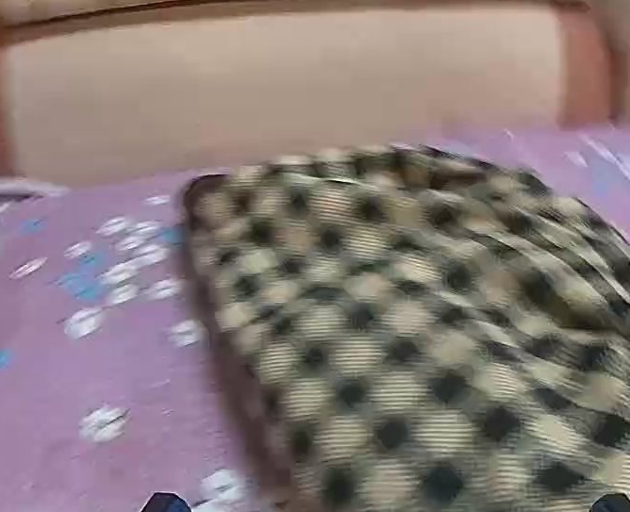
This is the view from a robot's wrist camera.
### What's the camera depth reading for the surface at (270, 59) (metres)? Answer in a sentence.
The camera sees the surface at (270, 59) at a depth of 0.570 m.

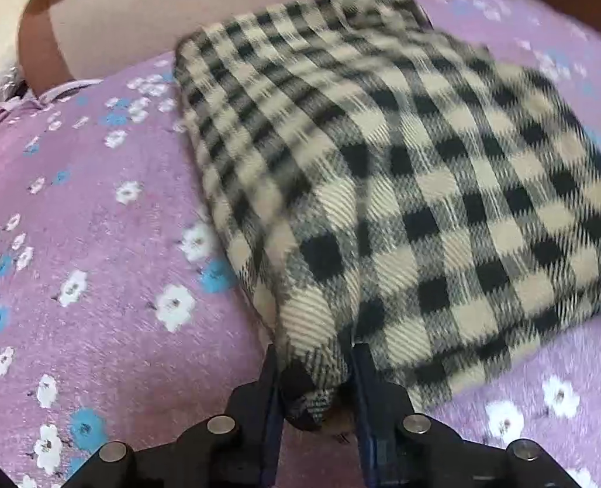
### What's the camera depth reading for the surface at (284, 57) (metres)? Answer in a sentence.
The camera sees the surface at (284, 57) at a depth of 0.234 m.

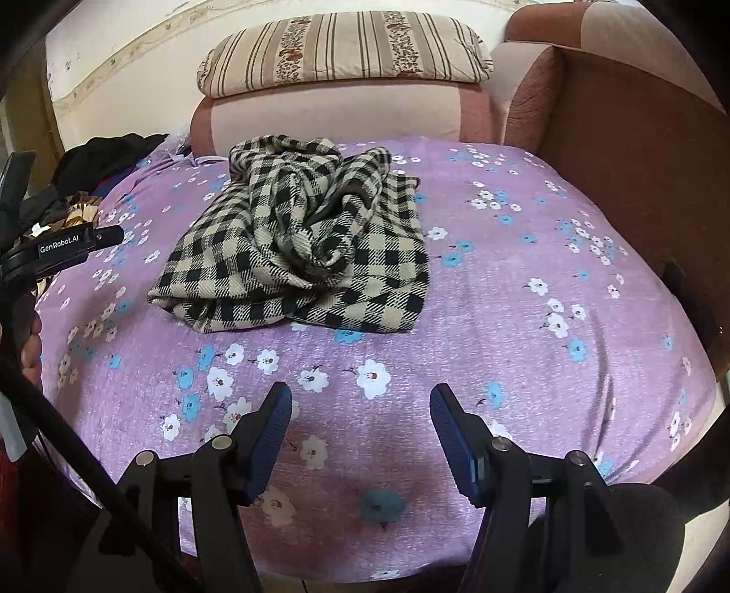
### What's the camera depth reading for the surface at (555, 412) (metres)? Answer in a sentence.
The camera sees the surface at (555, 412) at a depth of 0.159 m.

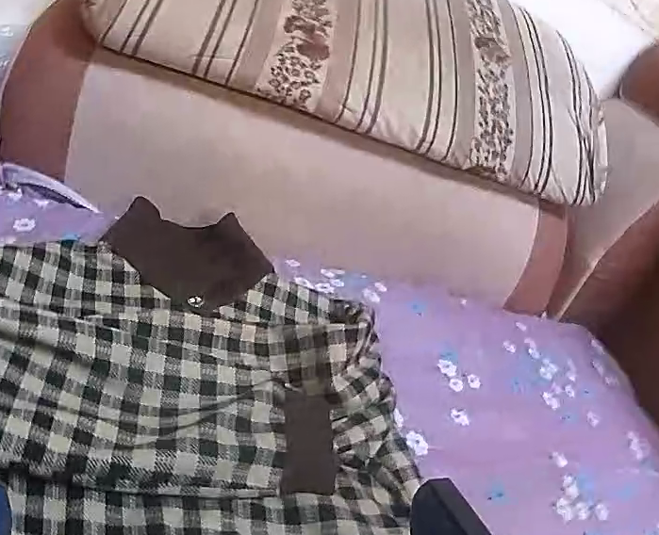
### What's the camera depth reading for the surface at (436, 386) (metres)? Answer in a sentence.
The camera sees the surface at (436, 386) at a depth of 0.585 m.

